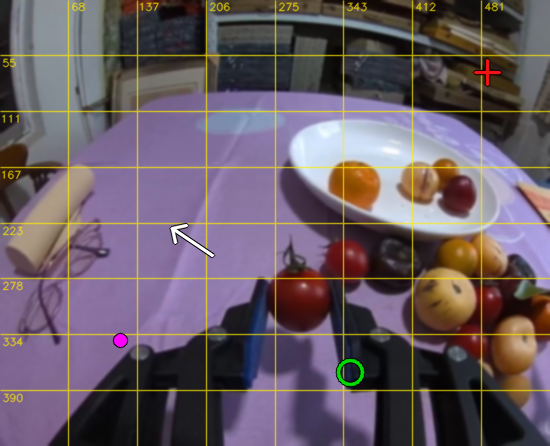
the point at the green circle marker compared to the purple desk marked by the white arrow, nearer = the point at the green circle marker
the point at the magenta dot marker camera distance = 6 inches
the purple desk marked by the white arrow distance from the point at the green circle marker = 8 inches
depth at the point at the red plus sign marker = 37 inches
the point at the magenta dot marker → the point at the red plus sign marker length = 72 inches
